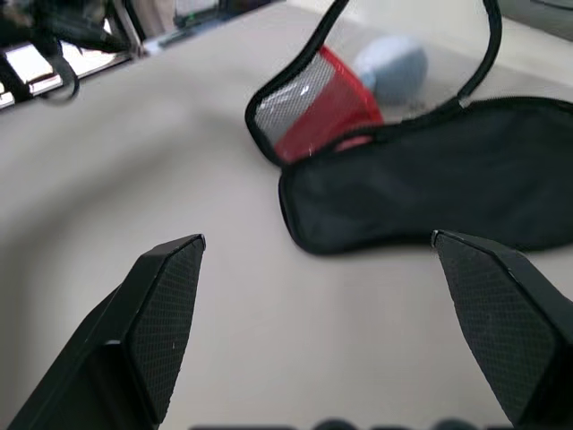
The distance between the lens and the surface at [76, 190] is 13 in.
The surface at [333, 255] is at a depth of 10 in.
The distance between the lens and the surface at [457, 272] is 4 in.
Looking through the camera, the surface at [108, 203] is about 13 in away.
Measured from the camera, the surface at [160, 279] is 3 in away.
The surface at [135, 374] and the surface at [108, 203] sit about 12 in from each other.
